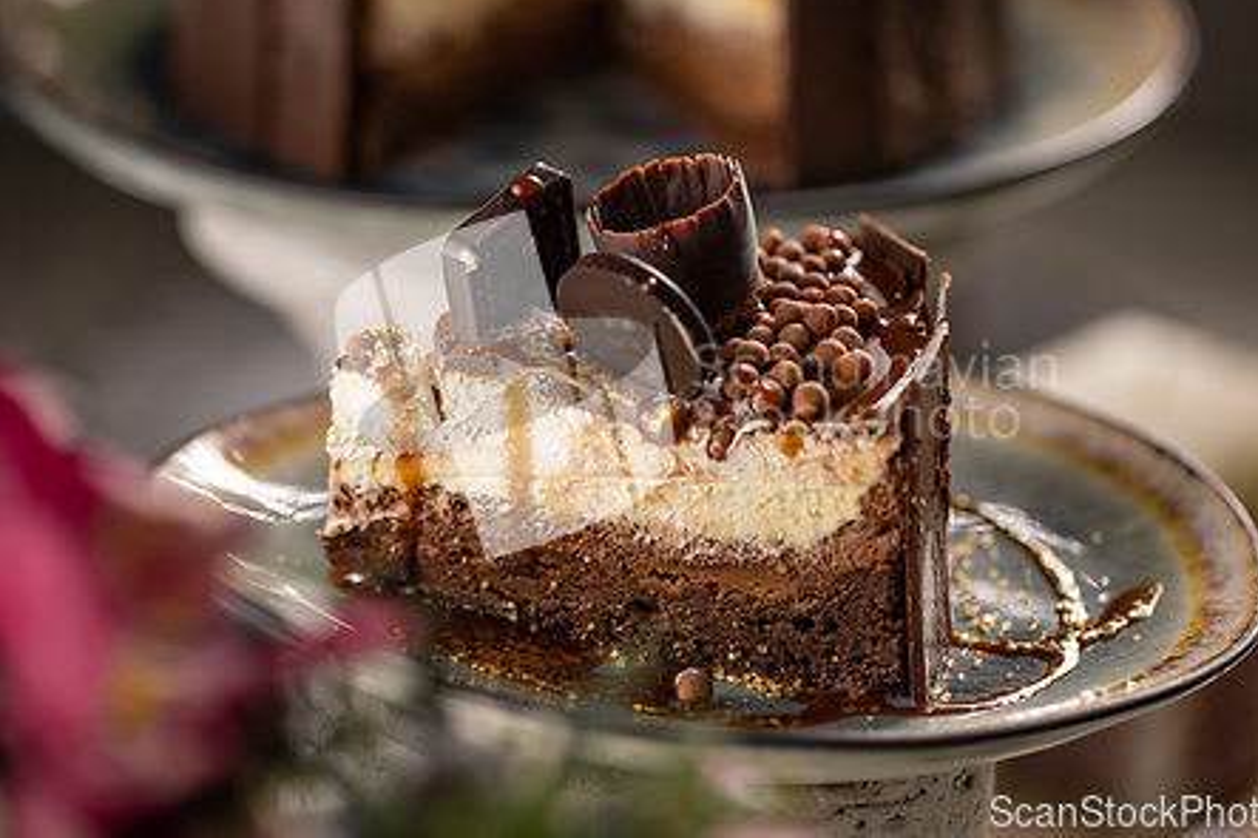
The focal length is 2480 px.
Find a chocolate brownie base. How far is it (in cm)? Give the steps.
Position in the image: (668, 595)
Edge pixels: (327, 543), (901, 629)
Apparent span = sqrt((901 - 327)^2 + (629 - 543)^2) = 580 px
True span ≈ 10.5 cm
Depth = focal length * true span / apparent span = 2480 * 10.5 / 580 = 44.9 cm
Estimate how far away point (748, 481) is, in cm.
43.5
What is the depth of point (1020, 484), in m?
0.489
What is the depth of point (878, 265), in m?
0.478
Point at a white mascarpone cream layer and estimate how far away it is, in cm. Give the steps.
Position in the image: (589, 461)
Edge pixels: (333, 427), (861, 495)
Apparent span = sqrt((861 - 333)^2 + (495 - 427)^2) = 532 px
True span ≈ 9.5 cm
Depth = focal length * true span / apparent span = 2480 * 9.5 / 532 = 44.3 cm
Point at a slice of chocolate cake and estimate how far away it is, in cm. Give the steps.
Position in the image: (665, 441)
Edge pixels: (336, 384), (944, 481)
Apparent span = sqrt((944 - 336)^2 + (481 - 384)^2) = 616 px
True span ≈ 11.0 cm
Depth = focal length * true span / apparent span = 2480 * 11.0 / 616 = 44.3 cm
